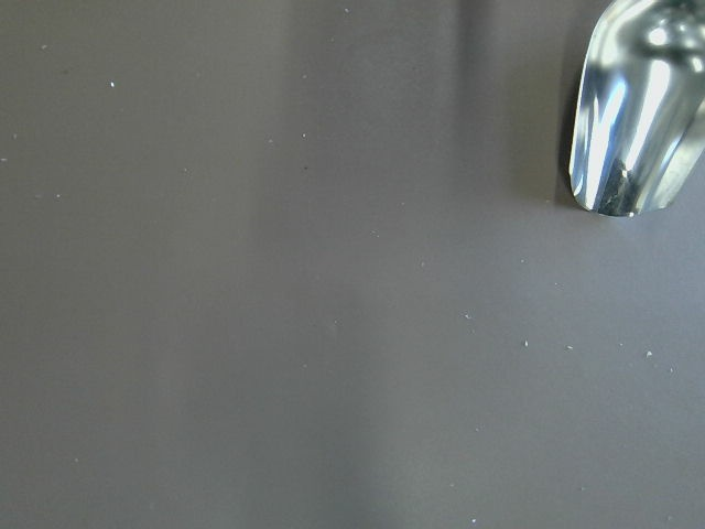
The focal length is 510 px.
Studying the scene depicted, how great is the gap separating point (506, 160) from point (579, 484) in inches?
8.66

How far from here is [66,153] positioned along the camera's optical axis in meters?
0.37

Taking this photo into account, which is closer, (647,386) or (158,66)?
(647,386)

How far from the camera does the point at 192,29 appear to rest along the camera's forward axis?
36.7 centimetres

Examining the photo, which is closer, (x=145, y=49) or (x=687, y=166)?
(x=687, y=166)

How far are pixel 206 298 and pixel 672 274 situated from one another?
0.32m

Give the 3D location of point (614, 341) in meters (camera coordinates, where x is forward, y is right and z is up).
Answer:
(0.338, 0.173, -0.052)

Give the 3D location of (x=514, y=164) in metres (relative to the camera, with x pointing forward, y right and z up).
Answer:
(0.349, 0.110, 0.067)

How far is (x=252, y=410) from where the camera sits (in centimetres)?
34.6

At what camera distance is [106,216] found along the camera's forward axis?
361 mm

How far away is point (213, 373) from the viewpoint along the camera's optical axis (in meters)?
0.35

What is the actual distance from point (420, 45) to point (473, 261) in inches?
6.15

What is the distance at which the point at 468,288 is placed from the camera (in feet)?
1.13

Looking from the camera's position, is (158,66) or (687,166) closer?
(687,166)

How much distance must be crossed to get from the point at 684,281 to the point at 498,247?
0.12 meters

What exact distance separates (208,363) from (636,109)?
0.33 meters

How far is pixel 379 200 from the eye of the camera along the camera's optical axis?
1.155ft

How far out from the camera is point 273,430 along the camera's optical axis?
0.34 metres

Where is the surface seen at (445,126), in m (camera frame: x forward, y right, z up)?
(0.353, 0.064, 0.095)

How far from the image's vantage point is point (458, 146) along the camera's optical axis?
13.85 inches

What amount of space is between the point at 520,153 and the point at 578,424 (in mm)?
185
